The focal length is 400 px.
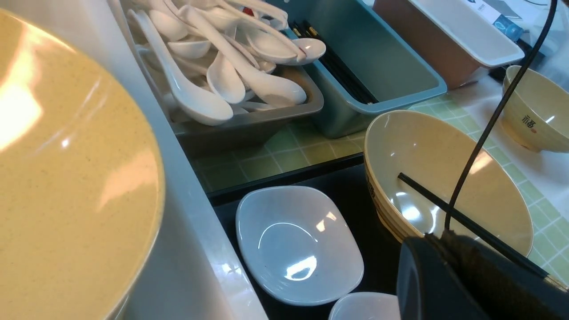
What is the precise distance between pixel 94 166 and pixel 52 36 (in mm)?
76

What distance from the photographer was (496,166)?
52.5cm

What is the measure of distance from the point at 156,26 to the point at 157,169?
246 mm

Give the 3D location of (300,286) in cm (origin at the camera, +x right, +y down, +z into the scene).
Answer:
(1.4, 11.6, 38.2)

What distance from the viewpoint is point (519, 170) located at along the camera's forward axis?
0.722m

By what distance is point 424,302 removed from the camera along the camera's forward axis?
0.284ft

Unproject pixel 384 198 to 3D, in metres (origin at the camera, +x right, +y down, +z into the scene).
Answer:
(0.100, 0.034, 0.406)

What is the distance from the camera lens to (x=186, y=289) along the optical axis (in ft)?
0.752

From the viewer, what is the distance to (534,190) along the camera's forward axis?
0.697 m

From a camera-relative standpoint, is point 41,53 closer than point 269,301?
Yes

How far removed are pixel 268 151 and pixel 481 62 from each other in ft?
1.577

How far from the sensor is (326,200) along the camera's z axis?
17.33 inches

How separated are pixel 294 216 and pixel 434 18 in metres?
0.548

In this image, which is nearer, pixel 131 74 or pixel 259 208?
pixel 131 74

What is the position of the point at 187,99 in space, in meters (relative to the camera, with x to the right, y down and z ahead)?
(-0.085, -0.057, 0.348)

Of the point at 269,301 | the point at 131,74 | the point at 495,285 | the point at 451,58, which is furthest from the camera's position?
the point at 451,58

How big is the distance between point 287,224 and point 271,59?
0.591ft

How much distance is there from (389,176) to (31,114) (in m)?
0.409

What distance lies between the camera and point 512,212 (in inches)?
19.31

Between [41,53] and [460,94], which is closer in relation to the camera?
[41,53]

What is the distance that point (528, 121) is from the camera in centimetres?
73.2

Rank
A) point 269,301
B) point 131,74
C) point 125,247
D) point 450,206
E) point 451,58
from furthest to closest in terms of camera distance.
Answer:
point 451,58 > point 450,206 > point 269,301 > point 131,74 > point 125,247

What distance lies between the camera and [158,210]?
179mm
